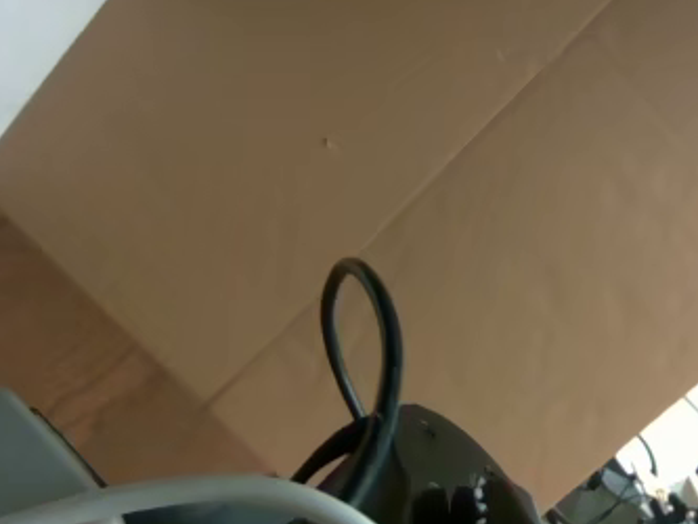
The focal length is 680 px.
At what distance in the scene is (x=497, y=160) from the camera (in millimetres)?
754

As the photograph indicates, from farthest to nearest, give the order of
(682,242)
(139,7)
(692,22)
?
(139,7) > (682,242) > (692,22)

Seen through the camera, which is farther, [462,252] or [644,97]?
[462,252]

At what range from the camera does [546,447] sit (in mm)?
826

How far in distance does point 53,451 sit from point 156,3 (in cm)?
77.8

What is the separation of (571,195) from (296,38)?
13.88 inches

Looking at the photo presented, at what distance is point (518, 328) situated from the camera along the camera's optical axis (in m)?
0.796

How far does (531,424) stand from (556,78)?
1.363 ft

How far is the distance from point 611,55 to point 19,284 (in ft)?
2.353

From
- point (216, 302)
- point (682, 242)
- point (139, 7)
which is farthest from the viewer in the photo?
point (216, 302)

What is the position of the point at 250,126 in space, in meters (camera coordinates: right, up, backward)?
(-0.109, 0.155, -0.810)

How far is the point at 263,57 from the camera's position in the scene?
2.585 feet

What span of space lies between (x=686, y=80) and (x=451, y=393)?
45.1cm

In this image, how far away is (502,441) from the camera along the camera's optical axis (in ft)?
2.742

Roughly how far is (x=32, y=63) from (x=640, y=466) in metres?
3.137

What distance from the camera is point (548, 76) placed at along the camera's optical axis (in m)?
0.720

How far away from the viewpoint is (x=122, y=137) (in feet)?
2.799

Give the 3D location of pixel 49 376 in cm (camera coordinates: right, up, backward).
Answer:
(-31.3, -12.2, -77.2)

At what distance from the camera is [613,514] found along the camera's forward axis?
255.2 centimetres

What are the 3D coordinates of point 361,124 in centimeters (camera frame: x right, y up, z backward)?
(1.7, 15.4, -77.9)

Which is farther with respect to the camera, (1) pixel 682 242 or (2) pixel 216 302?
(2) pixel 216 302

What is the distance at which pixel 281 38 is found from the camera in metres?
0.779

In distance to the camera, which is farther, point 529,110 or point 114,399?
point 114,399
